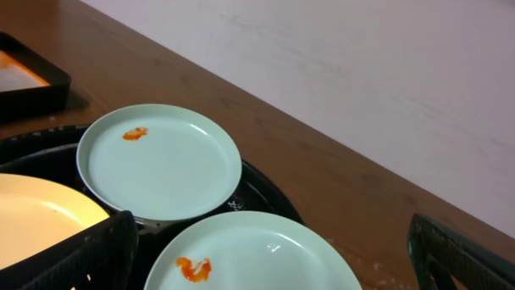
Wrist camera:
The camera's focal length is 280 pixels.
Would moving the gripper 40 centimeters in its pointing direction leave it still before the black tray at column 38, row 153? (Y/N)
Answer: N
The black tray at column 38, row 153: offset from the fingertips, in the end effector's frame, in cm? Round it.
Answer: 25 to the left, 7 down and 19 forward
